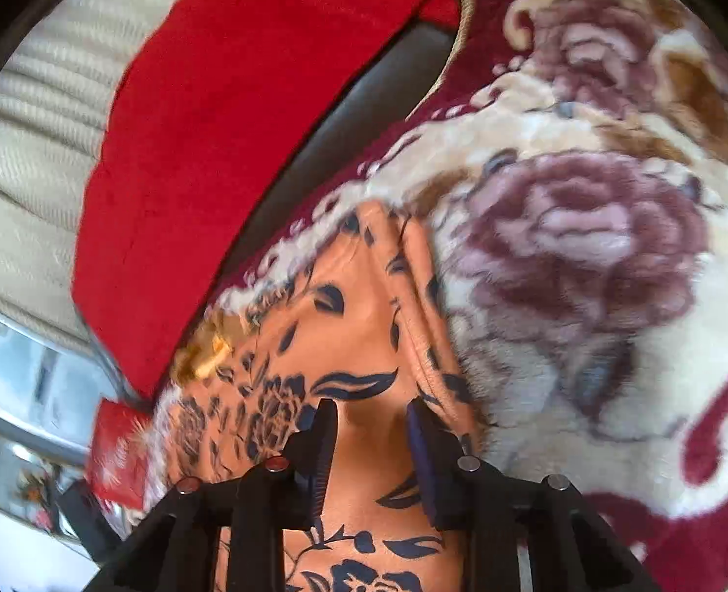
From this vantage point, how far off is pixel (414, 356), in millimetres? It's roughly 120 mm from the lens.
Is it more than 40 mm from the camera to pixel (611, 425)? Yes.
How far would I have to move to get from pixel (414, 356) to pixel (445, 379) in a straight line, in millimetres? Close to 16 mm.
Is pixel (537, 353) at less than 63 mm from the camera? No.
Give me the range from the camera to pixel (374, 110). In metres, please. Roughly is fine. The depth is 0.34 m.
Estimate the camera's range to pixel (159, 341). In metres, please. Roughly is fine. Around 0.64 m.
